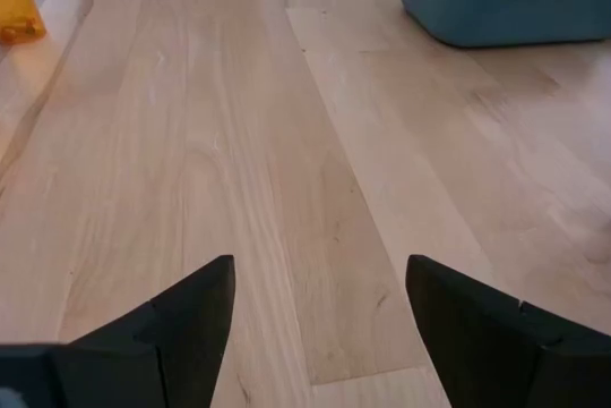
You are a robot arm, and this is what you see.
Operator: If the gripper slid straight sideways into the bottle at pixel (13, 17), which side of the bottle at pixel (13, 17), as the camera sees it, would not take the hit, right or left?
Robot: left
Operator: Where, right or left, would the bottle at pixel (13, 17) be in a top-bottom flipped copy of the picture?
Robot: left
